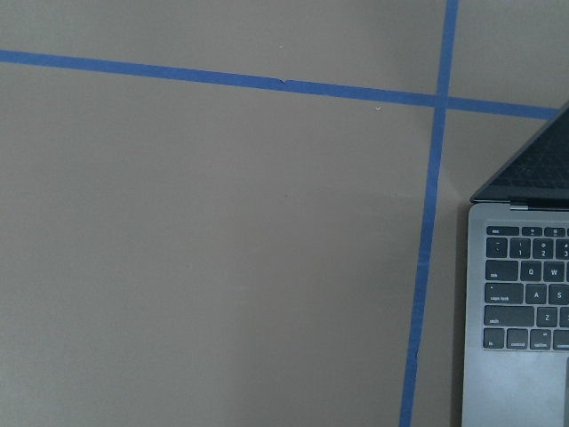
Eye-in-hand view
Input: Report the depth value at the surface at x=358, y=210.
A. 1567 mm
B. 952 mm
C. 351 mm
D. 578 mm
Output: C
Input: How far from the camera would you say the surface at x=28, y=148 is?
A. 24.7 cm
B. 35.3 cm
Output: B
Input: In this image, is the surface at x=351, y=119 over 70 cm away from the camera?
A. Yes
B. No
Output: B
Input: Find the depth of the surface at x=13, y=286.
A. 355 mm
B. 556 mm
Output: A
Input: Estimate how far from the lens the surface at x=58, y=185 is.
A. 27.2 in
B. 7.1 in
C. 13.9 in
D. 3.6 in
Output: C
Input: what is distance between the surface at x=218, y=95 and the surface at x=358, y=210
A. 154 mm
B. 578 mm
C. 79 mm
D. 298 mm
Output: A
